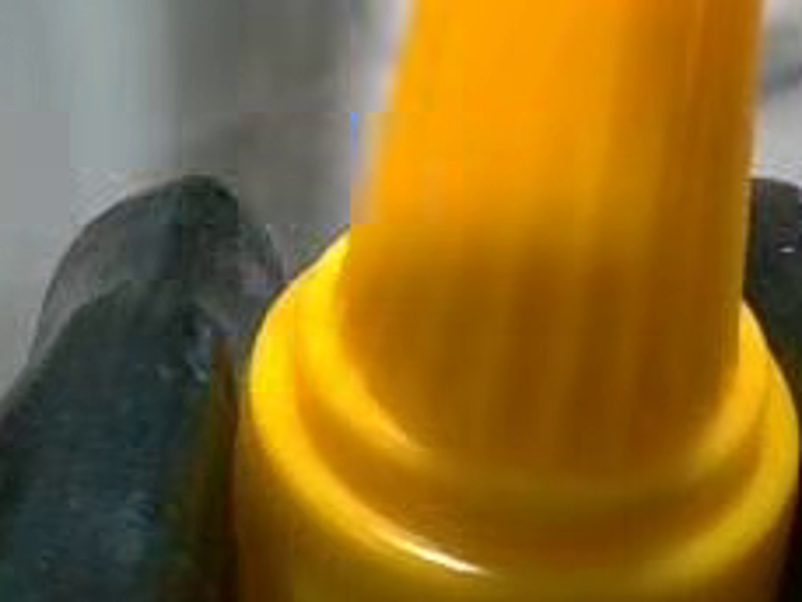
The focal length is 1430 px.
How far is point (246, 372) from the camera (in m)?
0.073
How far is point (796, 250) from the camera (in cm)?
8.1
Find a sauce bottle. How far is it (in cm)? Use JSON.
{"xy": [530, 239], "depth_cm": 6.0}
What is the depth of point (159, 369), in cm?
7.0
